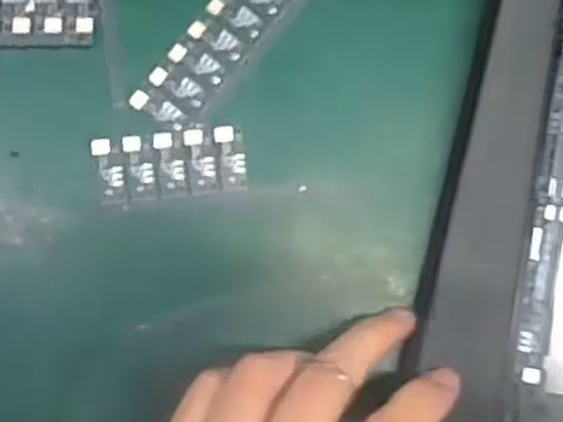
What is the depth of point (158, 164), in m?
0.313
